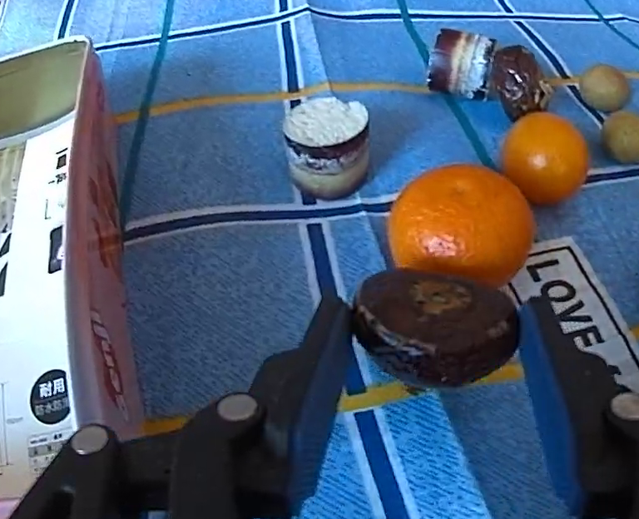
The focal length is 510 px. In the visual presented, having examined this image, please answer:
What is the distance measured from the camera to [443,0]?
0.988 ft

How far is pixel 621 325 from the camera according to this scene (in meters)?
0.151

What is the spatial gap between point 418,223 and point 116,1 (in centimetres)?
28.1

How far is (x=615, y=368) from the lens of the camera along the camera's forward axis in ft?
0.465

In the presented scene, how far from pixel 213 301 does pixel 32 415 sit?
75 millimetres

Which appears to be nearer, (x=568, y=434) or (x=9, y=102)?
(x=568, y=434)

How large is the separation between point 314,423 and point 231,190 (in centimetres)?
12.7

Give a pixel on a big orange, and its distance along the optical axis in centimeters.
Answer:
[462,225], 14.5 centimeters

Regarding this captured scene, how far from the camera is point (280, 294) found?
0.546 feet

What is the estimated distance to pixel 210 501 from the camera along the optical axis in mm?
66

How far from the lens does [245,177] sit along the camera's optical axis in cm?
20.4

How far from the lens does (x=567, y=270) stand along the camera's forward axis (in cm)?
16.8

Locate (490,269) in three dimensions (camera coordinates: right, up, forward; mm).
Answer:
(51, -4, 147)

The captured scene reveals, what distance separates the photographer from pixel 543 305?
0.348 ft

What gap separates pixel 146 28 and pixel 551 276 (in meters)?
0.275

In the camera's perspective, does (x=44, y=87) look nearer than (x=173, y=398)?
No

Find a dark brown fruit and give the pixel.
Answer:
(437, 338)

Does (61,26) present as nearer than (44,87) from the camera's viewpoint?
No

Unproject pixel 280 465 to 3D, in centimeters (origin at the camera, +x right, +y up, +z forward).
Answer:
(-0.7, -3.3, 7.7)
